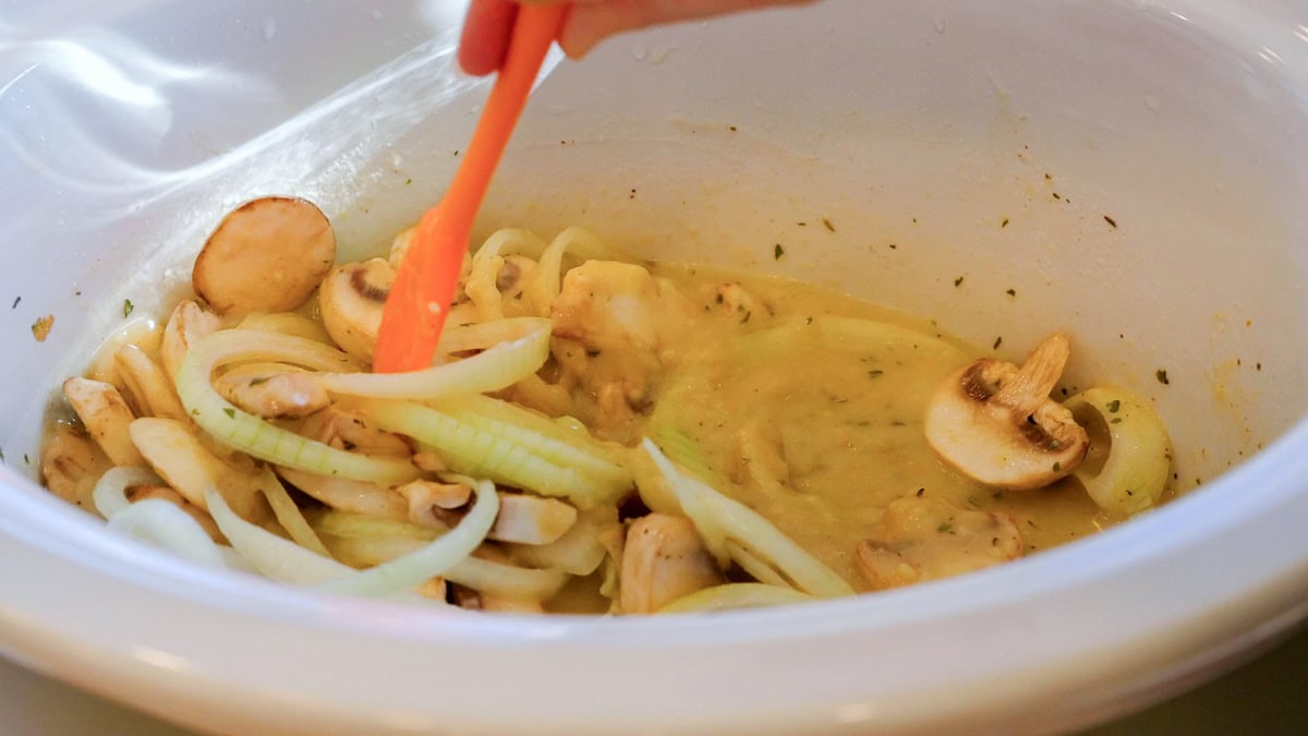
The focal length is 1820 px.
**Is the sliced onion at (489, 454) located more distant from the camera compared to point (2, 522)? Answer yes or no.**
yes

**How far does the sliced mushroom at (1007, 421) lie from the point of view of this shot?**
0.432 m

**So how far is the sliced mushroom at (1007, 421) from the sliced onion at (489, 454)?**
0.124 m

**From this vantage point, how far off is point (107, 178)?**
0.446 m

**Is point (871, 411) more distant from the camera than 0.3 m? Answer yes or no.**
yes

